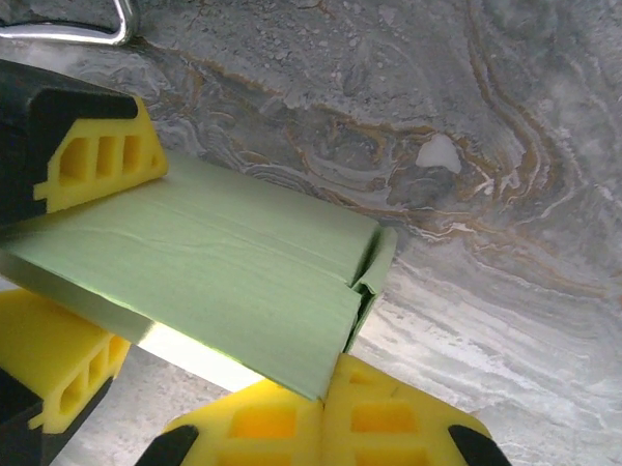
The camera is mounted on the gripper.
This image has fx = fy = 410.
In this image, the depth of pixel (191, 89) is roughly 22.1 cm.
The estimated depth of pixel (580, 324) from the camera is 18.5 cm.
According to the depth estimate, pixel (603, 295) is 18.3 cm from the camera.
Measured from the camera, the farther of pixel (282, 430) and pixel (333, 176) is pixel (333, 176).
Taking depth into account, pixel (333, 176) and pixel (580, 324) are 13.6 cm apart.
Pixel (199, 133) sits 22.0 cm from the camera.
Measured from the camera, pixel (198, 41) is 22.0 cm away.
